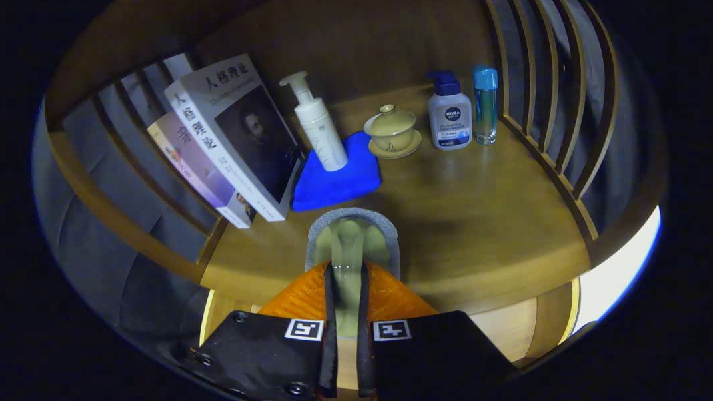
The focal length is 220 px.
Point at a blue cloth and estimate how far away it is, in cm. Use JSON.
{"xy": [324, 189], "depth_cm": 30.2}
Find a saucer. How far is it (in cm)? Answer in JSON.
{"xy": [384, 154], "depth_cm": 32.6}
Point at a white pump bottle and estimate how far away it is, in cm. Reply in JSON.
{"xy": [316, 121], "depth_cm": 28.2}
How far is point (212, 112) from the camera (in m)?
0.200
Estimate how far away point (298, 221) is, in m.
0.296
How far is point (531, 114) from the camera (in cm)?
21.9
